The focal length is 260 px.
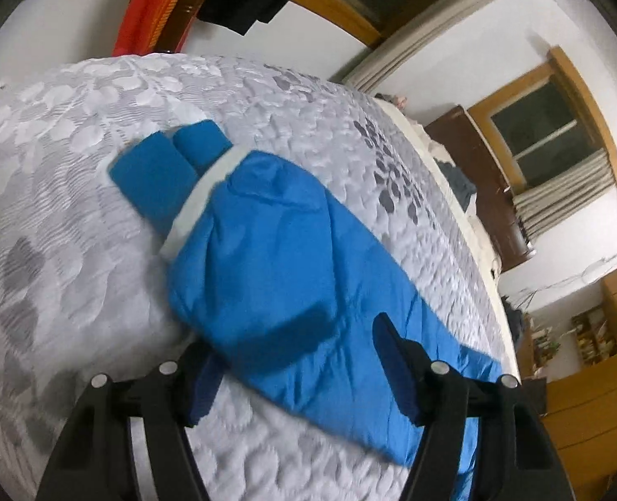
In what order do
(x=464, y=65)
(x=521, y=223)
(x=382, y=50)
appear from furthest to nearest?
(x=521, y=223) → (x=464, y=65) → (x=382, y=50)

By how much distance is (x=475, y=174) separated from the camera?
90.07 inches

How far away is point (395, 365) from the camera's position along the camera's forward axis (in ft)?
0.283

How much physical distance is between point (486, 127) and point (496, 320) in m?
2.663

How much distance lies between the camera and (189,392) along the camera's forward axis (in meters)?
0.062

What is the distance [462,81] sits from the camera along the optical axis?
1974 millimetres

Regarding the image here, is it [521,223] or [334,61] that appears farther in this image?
[521,223]

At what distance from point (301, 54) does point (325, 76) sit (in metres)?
0.397

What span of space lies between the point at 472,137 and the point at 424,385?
9.968ft

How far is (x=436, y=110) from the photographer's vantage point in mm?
2345

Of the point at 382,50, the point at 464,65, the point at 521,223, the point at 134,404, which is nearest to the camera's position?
the point at 134,404

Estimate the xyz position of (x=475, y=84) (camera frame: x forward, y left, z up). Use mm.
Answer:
(1919, -1854, 1858)

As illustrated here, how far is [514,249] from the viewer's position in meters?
2.246

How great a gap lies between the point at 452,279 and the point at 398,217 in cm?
17.0

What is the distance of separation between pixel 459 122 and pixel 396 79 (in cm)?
87.3

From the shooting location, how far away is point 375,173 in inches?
13.15

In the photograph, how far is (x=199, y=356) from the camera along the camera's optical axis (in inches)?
3.11

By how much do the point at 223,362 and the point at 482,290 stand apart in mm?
646

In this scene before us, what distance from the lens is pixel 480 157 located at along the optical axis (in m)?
2.200

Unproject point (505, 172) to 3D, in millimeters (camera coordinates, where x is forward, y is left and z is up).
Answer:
(2132, -2198, 885)

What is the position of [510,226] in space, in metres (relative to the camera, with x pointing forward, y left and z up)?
(2.214, -2.277, 0.284)

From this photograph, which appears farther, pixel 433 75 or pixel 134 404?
pixel 433 75

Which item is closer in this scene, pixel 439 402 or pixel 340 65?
pixel 439 402
